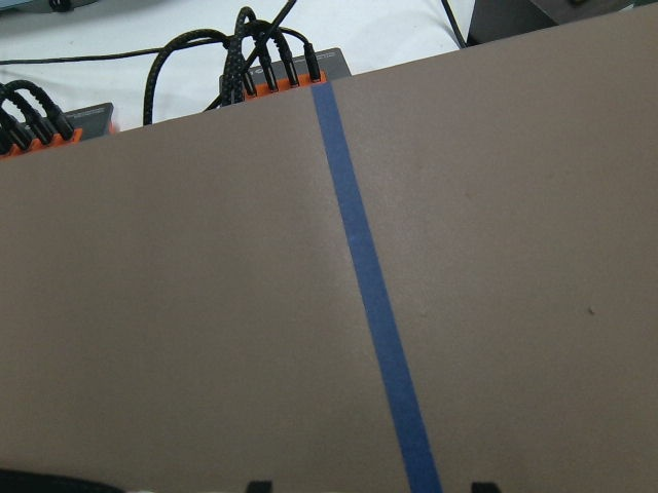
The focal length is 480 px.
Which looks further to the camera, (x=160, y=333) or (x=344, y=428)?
(x=160, y=333)

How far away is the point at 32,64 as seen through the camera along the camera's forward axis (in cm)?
40.8

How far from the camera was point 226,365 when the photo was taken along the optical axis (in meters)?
0.182

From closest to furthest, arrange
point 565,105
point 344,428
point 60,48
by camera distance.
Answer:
point 344,428 < point 565,105 < point 60,48

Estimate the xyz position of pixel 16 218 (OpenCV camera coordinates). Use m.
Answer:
(-0.144, -0.012, 0.219)

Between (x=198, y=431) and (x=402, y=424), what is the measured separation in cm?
7.3

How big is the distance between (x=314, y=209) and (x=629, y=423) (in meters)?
0.141

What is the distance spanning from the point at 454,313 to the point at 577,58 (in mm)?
144

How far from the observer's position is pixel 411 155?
21.3cm

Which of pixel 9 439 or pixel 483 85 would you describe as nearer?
pixel 9 439

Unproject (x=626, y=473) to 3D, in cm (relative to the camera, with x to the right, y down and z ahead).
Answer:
(9.7, 7.5, 15.5)

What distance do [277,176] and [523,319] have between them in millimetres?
120

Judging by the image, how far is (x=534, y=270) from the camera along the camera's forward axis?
0.186 metres

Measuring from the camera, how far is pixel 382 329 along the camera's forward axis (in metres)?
0.182

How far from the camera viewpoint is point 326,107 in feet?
0.752

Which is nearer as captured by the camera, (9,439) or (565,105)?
(9,439)

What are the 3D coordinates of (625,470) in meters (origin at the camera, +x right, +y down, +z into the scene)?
(0.097, 0.074, 0.155)

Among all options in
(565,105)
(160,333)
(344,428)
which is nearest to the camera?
(344,428)

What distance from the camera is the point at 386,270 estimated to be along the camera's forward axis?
0.630ft

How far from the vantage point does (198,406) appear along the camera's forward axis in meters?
0.177

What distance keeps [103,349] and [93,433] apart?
0.103 ft

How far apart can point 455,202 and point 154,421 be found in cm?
14.7

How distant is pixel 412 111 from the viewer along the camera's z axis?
224 millimetres
